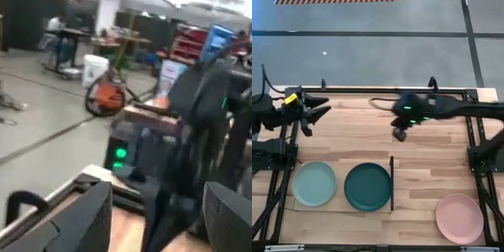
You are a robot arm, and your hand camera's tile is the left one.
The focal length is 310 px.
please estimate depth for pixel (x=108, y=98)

Around 16 ft.

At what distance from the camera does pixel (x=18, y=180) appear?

Around 8 ft.

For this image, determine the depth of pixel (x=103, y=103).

Around 16 ft.

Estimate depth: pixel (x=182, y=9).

Around 17 ft.

